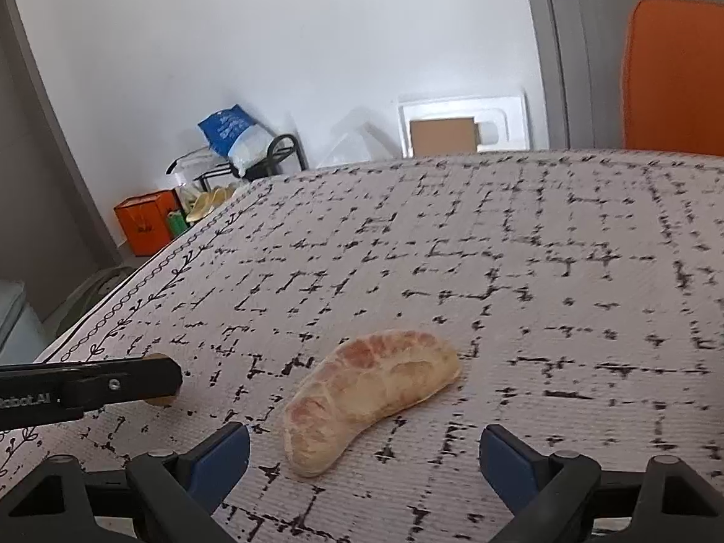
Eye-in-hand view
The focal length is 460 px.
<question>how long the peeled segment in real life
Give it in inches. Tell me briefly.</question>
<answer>close to 3 in</answer>
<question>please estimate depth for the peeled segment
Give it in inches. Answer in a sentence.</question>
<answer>It's about 8 in away.</answer>
